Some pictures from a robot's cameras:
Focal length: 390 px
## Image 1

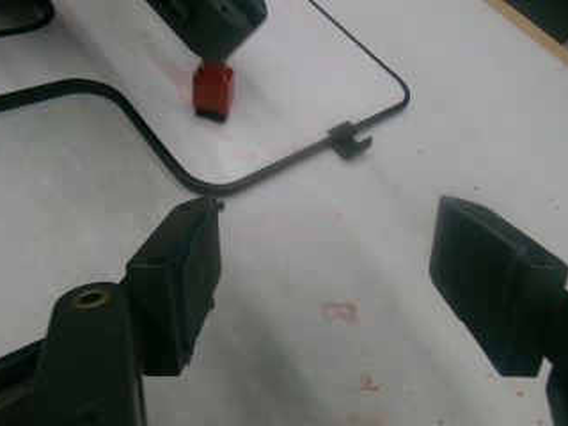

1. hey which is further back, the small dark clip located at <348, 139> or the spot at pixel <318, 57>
spot at pixel <318, 57>
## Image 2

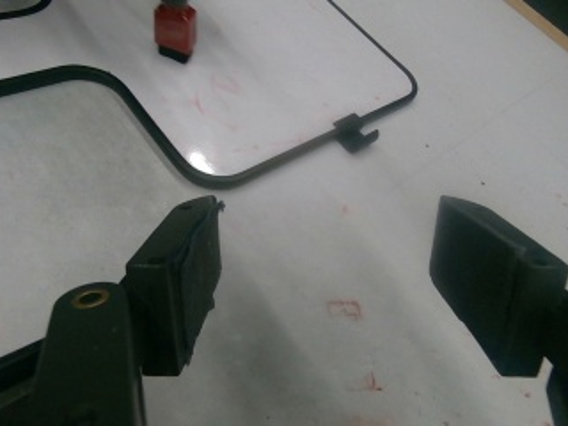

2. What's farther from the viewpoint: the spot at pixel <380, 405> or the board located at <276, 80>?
board located at <276, 80>
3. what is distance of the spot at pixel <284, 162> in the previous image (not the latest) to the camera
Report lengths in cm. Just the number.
17.9
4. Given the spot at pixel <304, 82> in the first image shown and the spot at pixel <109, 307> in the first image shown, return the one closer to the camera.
spot at pixel <109, 307> in the first image shown
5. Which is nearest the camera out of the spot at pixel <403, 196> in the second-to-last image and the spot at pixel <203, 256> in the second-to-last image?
spot at pixel <203, 256> in the second-to-last image
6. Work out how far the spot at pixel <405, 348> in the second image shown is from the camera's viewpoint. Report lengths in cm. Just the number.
14.5
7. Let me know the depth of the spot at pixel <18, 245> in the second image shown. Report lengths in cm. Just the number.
12.7
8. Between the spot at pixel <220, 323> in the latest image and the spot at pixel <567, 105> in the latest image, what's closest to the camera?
spot at pixel <220, 323> in the latest image
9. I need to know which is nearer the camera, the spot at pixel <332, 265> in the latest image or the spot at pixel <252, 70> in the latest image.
spot at pixel <332, 265> in the latest image
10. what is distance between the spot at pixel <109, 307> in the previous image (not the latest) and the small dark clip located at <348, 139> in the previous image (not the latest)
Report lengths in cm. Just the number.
15.6
